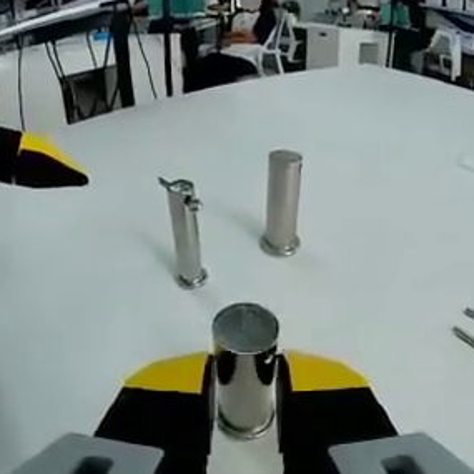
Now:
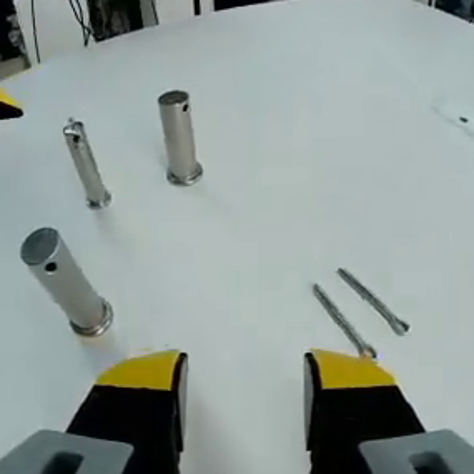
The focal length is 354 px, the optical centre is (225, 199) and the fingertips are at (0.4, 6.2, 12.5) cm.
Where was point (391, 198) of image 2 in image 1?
[469, 243]
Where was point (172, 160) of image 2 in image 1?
[271, 227]
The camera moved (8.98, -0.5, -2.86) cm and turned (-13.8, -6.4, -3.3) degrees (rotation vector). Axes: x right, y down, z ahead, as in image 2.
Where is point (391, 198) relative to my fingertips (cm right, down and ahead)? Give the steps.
Same point in image 1: (469, 243)
Lens distortion: too large to triangulate
Estimated depth ≈ 22.9 cm
Right of the camera ≈ 11.6 cm
Down from the camera ≈ -0.1 cm
Offset = (right, down, depth) − fingertips = (11.6, -0.1, 22.9) − (0.4, 6.2, 12.5) = (11.2, -6.3, 10.4) cm
Is that point where the fingertips would close? no
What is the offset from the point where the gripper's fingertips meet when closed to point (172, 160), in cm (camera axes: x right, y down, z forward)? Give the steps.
Same point in image 1: (271, 227)
Lens distortion: small
Without the rotation = (271, 227) rotated by (13.8, 6.4, 3.3) degrees = (314, 145)
Parallax in x = 314 − 172 = 142 px
Pixels from centre = 314 − 225 = 89 px
Depth = (focal length × move right − pixels from centre × move ahead) / parallax = (354 × 8.98 − 89 × (-2.86)) / 142 = (3178.92 − (-254.54)) / 142 = 3433.46 / 142 = 24.2 cm
Right of the camera = (x − centre x) × depth / focal length = (172 − 225) × 24.2 / 354 = -3.6 cm
Down from the camera = (y − centre y) × depth / focal length = (160 − 199) × 24.2 / 354 = -2.7 cm
Offset = (right, down, depth) − fingertips = (-3.6, -2.7, 24.2) − (0.4, 6.2, 12.5) = (-4.0, -8.9, 11.7) cm
Is that point where the fingertips would close? no
